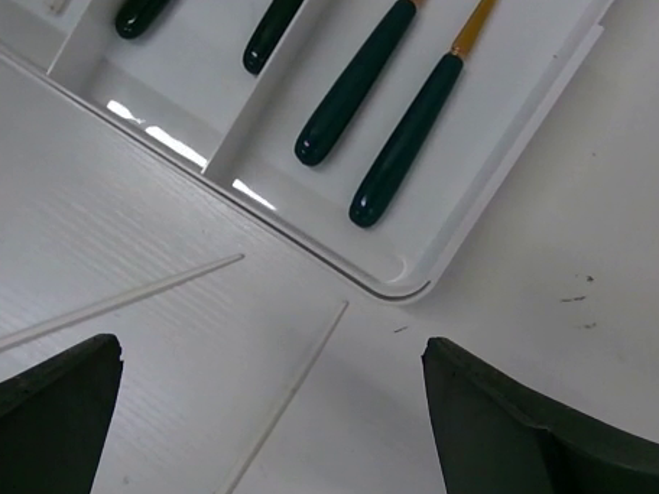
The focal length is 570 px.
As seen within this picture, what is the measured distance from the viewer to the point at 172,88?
26.6 centimetres

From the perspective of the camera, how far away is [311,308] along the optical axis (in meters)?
0.272

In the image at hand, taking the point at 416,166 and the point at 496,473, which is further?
the point at 416,166

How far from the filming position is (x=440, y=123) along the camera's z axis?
263 millimetres

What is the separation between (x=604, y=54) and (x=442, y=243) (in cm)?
11.2

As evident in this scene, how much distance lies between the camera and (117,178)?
0.899ft

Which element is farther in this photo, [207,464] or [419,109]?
[207,464]

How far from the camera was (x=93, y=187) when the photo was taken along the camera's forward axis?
27.5cm

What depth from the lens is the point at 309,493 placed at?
274 millimetres

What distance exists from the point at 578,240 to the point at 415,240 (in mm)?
74

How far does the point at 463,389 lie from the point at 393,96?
0.580 feet

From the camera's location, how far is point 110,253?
27.5cm

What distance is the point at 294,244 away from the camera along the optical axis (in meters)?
0.230

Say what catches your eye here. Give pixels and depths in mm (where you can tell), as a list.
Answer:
- worktop (599,194): 265 mm
- tray (395,285)

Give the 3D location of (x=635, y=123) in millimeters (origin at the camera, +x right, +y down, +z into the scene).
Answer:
(136, -55, 264)

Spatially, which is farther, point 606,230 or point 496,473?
point 606,230

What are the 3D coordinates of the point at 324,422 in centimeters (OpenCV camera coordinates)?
(-0.3, 8.6, 27.3)

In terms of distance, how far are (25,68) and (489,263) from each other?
22.8 cm
